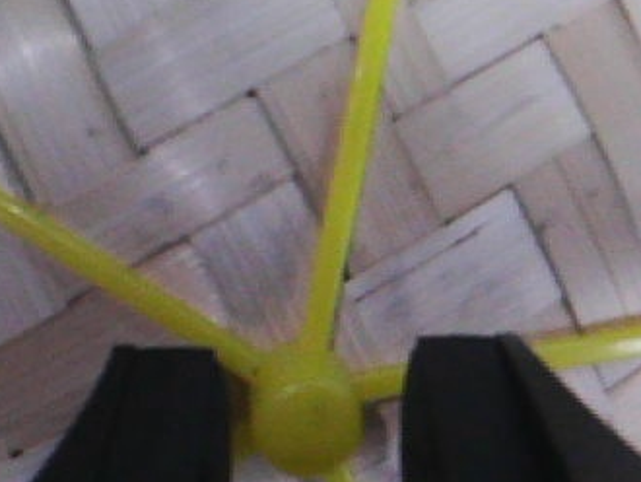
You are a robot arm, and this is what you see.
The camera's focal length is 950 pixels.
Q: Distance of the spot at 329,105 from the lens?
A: approx. 5.3 inches
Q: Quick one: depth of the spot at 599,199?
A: approx. 5.6 inches
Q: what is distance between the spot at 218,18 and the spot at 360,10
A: approx. 0.8 inches
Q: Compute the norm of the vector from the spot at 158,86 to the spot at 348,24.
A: approx. 1.1 inches
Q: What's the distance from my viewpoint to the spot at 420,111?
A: approx. 5.4 inches
